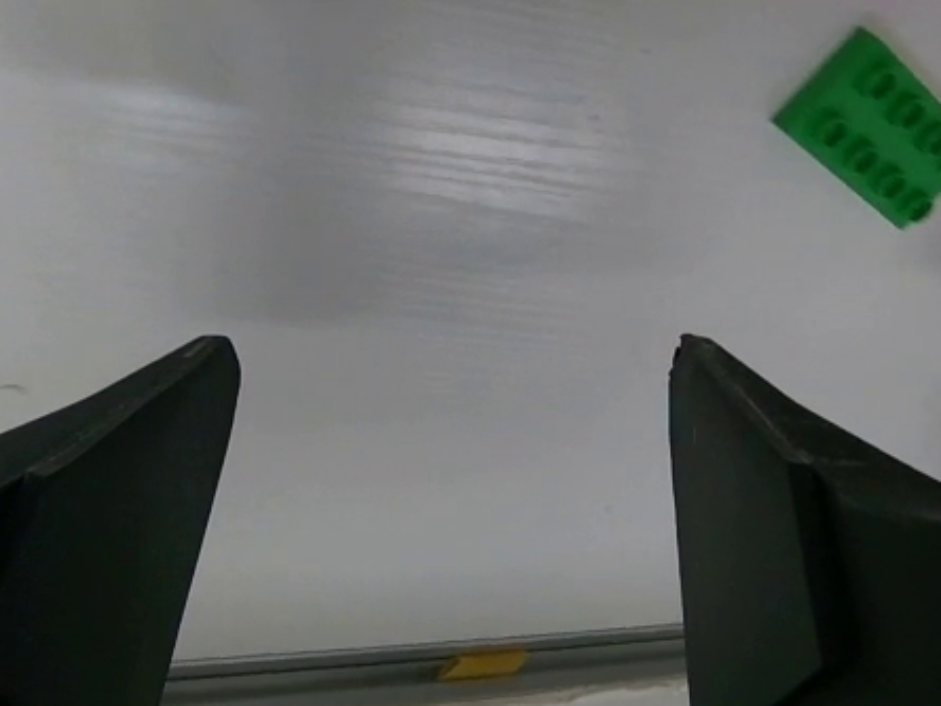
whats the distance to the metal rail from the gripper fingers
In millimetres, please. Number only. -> 256
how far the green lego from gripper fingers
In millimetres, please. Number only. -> 148
